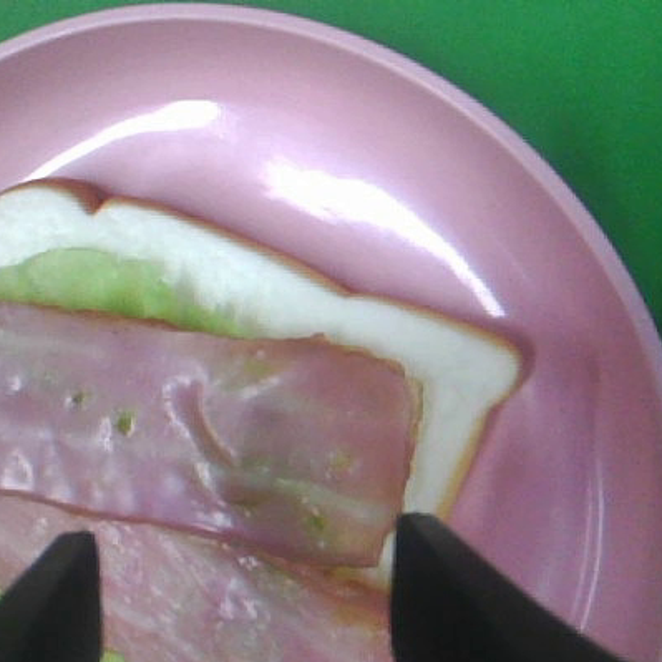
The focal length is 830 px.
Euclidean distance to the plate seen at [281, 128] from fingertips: 0.109 metres
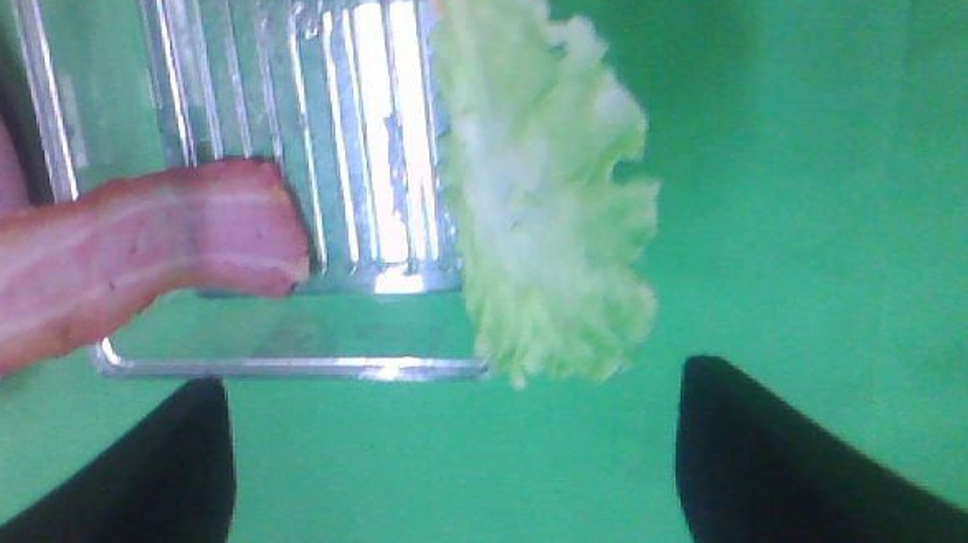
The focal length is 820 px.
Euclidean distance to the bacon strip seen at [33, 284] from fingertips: 0.162 metres
